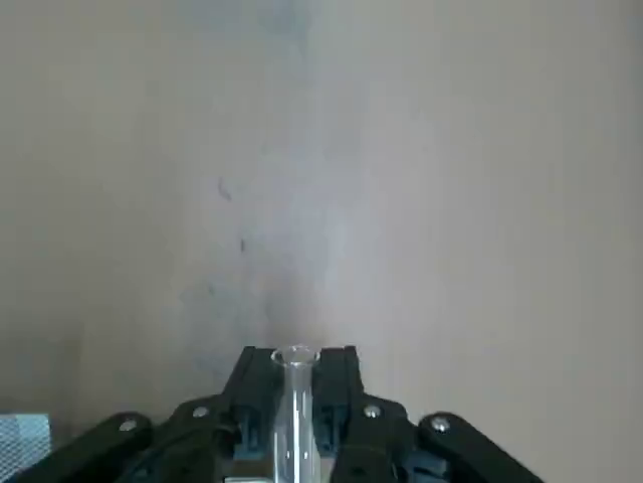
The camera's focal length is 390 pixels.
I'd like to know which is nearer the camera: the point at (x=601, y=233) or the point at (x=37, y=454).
Pretty sure it's the point at (x=37, y=454).
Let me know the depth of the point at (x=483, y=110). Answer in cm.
Approximately 26.2 centimeters.
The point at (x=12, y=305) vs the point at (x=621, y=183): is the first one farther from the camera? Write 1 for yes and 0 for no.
0
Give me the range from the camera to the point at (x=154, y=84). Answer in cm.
Roughly 24.1 centimeters.
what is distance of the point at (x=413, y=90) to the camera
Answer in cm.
25.9 centimeters, roughly.
